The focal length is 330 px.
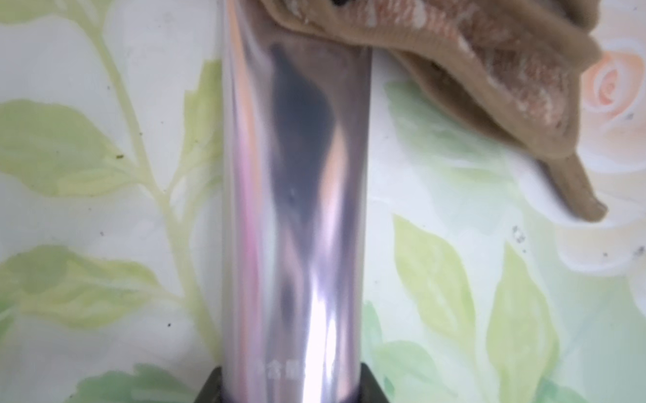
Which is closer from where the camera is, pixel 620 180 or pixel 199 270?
pixel 199 270

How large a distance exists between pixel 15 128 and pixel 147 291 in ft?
0.196

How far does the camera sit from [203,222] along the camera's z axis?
0.097m

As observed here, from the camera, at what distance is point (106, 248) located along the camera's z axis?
9.1 centimetres

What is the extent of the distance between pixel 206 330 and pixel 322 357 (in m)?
0.038

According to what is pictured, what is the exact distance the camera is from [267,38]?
0.090m

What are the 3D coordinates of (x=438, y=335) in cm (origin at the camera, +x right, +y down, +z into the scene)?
(3.6, 4.1, 10.9)

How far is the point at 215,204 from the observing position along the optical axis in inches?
3.86

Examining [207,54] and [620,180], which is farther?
[620,180]

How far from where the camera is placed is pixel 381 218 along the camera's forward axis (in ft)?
0.359

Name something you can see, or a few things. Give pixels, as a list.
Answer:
- shiny lilac metallic toothpaste tube (293, 221)

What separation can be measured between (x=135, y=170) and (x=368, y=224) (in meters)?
0.074

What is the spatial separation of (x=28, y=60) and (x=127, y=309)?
0.076 meters

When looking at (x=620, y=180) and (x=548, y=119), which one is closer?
(x=548, y=119)

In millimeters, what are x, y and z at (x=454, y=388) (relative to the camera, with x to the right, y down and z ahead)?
(41, 56, 108)

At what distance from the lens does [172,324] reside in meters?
0.092

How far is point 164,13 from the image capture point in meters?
0.101

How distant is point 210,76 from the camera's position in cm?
10.2
